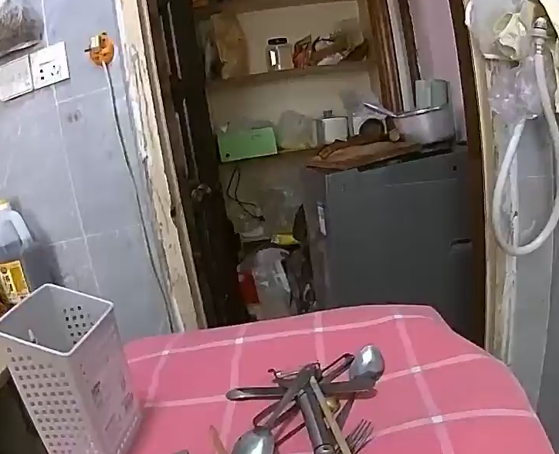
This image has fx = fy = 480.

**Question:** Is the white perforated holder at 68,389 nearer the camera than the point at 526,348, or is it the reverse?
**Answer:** the white perforated holder at 68,389

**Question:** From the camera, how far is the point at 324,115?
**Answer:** 2256 millimeters

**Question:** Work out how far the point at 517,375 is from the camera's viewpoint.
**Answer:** 1038 millimeters

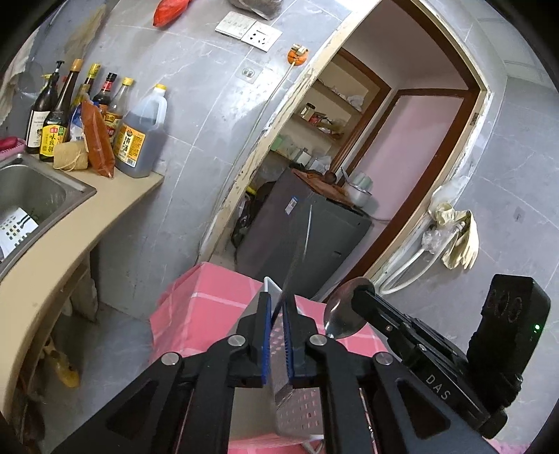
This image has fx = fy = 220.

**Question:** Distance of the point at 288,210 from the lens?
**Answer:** 1185 millimeters

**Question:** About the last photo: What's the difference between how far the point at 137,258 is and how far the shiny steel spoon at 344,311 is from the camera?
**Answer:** 532 millimeters

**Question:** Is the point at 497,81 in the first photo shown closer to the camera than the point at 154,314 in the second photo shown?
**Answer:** nope

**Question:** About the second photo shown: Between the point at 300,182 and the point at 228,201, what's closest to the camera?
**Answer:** the point at 228,201

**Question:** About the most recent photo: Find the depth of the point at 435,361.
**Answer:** 86 millimeters

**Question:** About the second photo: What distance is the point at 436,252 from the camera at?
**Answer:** 689 millimeters

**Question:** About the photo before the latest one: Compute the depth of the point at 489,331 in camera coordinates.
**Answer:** 1065 millimeters

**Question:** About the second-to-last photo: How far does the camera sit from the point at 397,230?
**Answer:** 1362 millimeters

